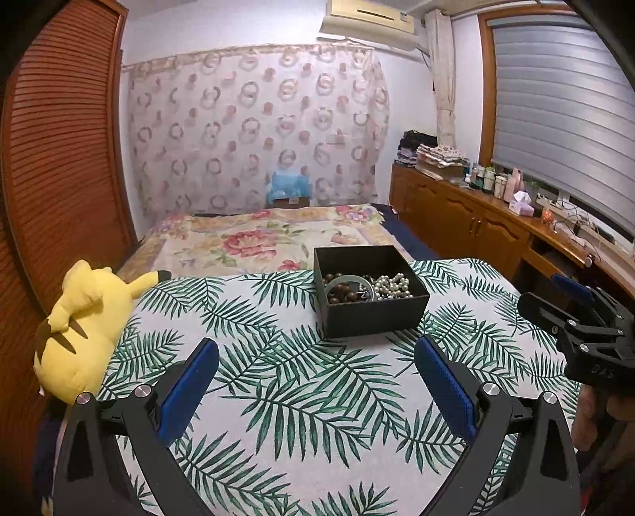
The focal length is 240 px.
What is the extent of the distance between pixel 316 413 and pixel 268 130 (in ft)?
6.80

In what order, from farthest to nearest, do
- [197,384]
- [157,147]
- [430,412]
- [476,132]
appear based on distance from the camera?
[157,147] → [476,132] → [430,412] → [197,384]

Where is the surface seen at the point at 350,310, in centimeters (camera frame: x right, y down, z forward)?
(3.7, 4.4, 26.4)

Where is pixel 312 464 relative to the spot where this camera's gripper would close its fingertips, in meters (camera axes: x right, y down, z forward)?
(-0.003, 0.133, 0.032)

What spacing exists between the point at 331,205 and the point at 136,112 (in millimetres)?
2036

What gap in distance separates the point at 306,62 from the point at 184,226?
164.5 centimetres

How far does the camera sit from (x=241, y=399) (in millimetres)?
215

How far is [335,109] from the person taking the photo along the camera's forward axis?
1.76m

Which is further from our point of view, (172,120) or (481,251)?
(172,120)

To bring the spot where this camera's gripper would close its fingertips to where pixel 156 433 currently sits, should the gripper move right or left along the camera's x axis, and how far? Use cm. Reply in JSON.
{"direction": "left", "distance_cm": 4.6}

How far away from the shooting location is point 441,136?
5.600ft

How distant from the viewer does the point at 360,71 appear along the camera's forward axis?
1.58 metres

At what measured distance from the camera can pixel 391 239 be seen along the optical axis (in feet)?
3.91

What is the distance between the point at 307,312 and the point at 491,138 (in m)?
2.06

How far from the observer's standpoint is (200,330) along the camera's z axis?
0.29m

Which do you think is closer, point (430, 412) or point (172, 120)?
point (430, 412)

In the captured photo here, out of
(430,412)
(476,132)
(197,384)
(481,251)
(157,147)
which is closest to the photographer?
(197,384)

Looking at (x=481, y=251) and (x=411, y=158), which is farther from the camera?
(x=411, y=158)

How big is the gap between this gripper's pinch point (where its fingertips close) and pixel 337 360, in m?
0.15

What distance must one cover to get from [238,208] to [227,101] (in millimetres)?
961

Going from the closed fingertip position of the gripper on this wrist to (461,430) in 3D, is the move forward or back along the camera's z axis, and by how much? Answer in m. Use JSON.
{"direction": "back", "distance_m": 0.073}

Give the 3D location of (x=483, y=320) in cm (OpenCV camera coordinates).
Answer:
(25.6, 7.7, 30.8)

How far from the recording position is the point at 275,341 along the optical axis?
283mm

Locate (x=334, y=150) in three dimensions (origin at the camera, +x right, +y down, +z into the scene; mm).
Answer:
(150, -1051, 1954)

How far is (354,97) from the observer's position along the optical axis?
1.71 m

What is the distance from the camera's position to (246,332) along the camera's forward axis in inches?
11.54

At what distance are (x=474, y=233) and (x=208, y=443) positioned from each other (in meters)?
1.61
